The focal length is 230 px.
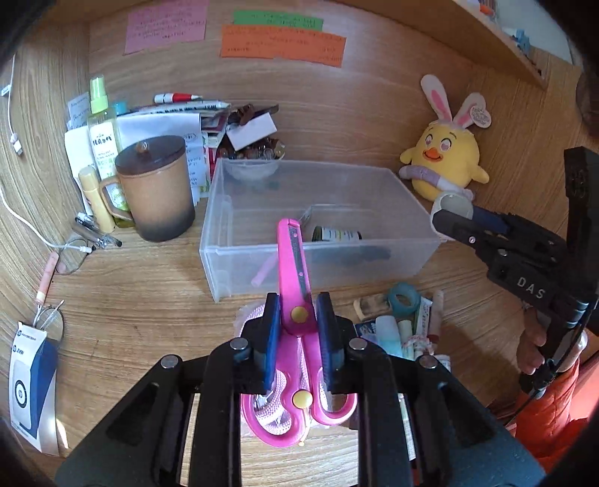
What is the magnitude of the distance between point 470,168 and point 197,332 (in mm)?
501

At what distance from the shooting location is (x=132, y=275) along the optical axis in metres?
0.220

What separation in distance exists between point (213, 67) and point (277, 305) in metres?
0.385

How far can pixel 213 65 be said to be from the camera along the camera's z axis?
0.276 meters

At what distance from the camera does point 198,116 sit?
21.9cm

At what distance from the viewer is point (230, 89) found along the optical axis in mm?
315

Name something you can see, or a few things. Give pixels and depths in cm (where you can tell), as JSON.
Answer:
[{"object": "desk", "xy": [149, 292], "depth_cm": 21.0}, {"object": "clear plastic bin", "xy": [374, 206]}]

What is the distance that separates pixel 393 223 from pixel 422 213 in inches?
2.58

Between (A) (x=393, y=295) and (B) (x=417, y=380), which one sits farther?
(A) (x=393, y=295)

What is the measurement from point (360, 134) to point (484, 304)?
0.392 m

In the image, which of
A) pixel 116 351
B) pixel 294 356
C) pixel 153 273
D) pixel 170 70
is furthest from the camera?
pixel 170 70

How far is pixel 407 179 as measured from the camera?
43.6cm

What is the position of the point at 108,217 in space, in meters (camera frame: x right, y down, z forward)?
(-0.267, -0.035, 0.236)

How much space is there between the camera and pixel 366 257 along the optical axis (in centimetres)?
21.8

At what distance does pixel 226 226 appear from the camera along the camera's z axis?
290 millimetres

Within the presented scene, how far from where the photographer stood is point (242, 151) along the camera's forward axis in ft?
1.093

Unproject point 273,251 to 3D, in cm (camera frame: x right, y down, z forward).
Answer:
(-2.1, 0.7, 18.2)

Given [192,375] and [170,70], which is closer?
[192,375]
